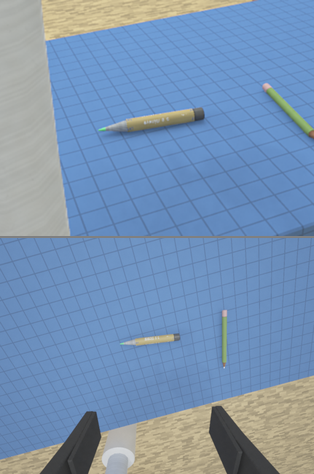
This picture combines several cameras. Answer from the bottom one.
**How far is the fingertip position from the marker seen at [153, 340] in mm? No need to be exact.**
232 mm.

